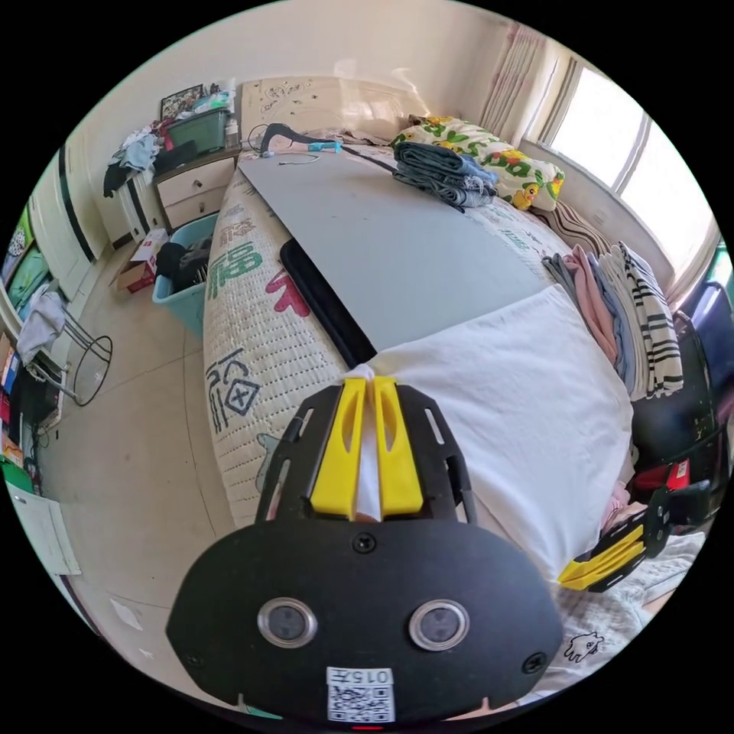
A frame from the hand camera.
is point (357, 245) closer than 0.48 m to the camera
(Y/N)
Y.
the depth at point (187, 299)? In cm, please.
Point (187, 299) has a depth from the camera of 44.1 cm.
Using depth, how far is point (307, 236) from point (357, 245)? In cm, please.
The Euclidean distance from point (307, 236) to point (357, 245) measures 7.3 cm.
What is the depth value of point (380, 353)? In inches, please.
Along the camera's viewing axis, point (380, 353) is 7.3 in out.
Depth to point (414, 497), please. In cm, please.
The distance from the camera to point (414, 497) is 6.2 cm.
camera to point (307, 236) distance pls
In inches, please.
The depth of point (307, 236) is 10.2 in.
